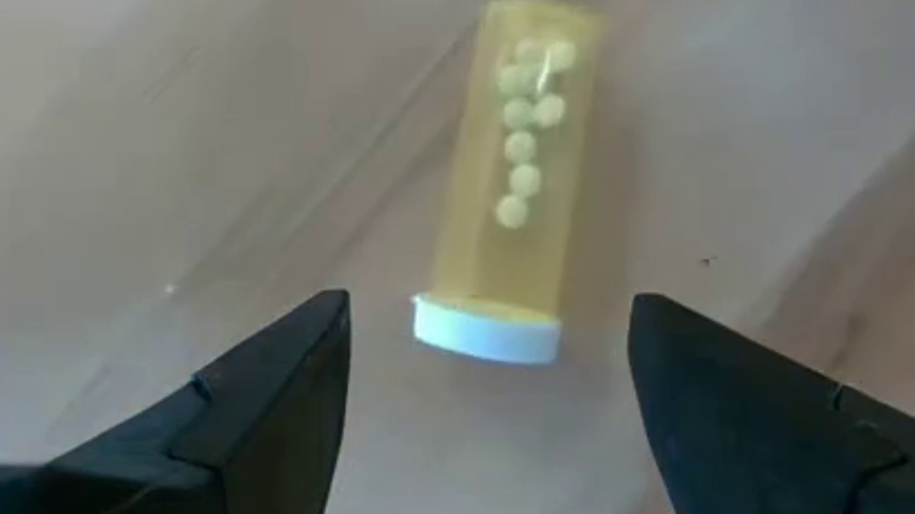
Q1. Determine whether the pale yellow bottle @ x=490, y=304 is within 8 centimetres of the end-effector fingertips.
A1. Yes.

